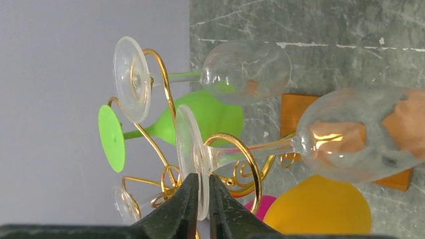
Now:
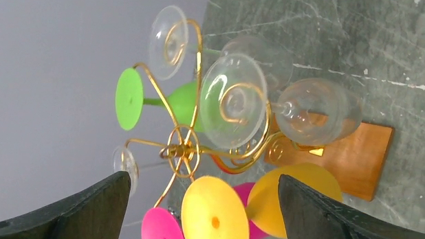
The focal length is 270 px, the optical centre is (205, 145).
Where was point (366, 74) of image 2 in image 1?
[382, 44]
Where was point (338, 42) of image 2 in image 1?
[344, 11]
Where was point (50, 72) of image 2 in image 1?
[41, 104]
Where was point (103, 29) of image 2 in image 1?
[84, 45]
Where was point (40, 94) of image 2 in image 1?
[37, 128]
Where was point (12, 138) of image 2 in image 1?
[20, 177]
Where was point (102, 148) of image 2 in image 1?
hidden
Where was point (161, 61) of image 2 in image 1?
[131, 100]
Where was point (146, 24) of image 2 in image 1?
[128, 28]
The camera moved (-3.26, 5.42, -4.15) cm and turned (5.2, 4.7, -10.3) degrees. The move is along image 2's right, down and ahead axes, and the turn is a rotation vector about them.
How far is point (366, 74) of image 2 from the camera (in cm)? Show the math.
Match in image 1: (382, 44)
Lens distortion: small
Without the rotation = (382, 44) rotated by (-5.2, -4.7, 10.3) degrees = (360, 104)
Parallax in y = 104 - 74 = 30 px
Pixels from centre = 104 - 145 = -41 px
Depth = (focal length × move down - pixels from centre × move ahead) / parallax = (270 × 5.42 - (-41) × (-4.15)) / 30 = (1463.4 - 170.15) / 30 = 1293.25 / 30 = 43.1 cm
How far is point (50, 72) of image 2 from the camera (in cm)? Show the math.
Match in image 1: (41, 104)
Lens distortion: small
Without the rotation = (41, 104) rotated by (-5.2, -4.7, 10.3) degrees = (20, 95)
Parallax in x = 20 - 50 = -30 px
Pixels from centre = 20 - 205 = -185 px
Depth = (focal length × move right - pixels from centre × move ahead) / parallax = (270 × (-3.26) - (-185) × (-4.15)) / (-30) = (-880.2 - 767.75) / (-30) = -1647.95 / (-30) = 54.9 cm
